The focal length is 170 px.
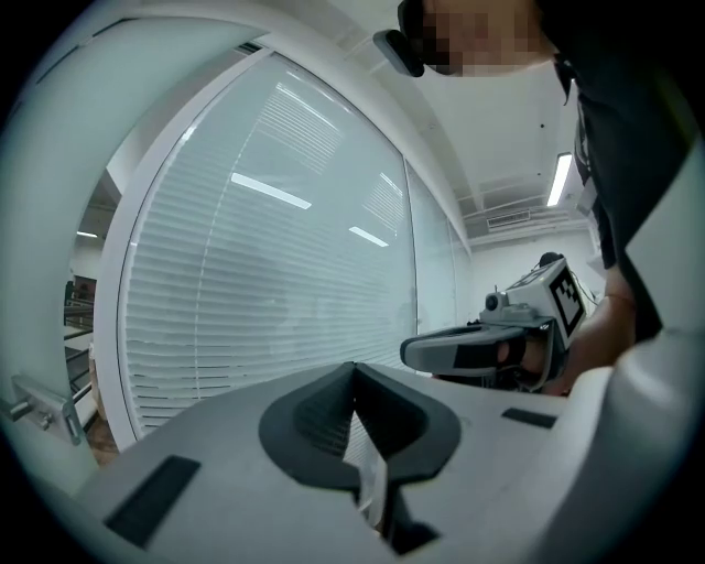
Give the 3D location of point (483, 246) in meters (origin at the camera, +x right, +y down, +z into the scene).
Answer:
(3.251, -0.898, 3.514)

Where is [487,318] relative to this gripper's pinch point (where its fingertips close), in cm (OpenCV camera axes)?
(15.5, -0.8, 5.8)

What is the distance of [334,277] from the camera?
531 millimetres

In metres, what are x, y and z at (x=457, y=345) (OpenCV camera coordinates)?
(0.087, 0.053, 0.121)

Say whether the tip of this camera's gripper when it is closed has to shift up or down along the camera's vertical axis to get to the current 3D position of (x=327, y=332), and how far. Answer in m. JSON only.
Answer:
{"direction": "down", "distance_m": 0.100}

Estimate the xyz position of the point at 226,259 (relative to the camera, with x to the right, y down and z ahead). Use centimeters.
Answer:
(-28.9, -5.1, 32.2)

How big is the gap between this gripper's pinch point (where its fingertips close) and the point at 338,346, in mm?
435

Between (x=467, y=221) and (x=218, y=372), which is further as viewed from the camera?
(x=467, y=221)

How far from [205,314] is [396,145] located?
1476 millimetres

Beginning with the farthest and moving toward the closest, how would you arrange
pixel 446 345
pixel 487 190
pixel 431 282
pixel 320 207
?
1. pixel 487 190
2. pixel 431 282
3. pixel 320 207
4. pixel 446 345

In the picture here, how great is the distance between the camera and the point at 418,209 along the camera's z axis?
1.132 metres

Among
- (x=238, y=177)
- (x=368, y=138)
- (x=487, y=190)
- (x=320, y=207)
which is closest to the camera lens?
(x=238, y=177)

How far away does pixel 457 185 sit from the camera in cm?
252.5

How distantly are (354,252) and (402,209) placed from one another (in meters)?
0.557

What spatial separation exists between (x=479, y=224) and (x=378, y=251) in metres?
3.916

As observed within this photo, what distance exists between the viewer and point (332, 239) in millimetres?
540

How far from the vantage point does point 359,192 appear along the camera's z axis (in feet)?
2.205

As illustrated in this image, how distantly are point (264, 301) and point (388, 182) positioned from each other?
0.898m

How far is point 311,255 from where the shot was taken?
48.1cm

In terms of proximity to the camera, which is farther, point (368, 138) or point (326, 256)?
point (368, 138)

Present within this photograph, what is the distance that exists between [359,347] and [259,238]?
1.553 feet

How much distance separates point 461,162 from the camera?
201.7 centimetres

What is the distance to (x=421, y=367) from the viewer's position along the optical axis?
5.12 inches

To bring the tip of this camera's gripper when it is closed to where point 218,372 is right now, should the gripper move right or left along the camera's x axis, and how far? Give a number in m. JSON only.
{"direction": "left", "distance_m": 0.303}

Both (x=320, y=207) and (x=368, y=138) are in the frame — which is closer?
(x=320, y=207)

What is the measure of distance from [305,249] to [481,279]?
4309 mm

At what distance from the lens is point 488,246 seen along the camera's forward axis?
343.5 centimetres
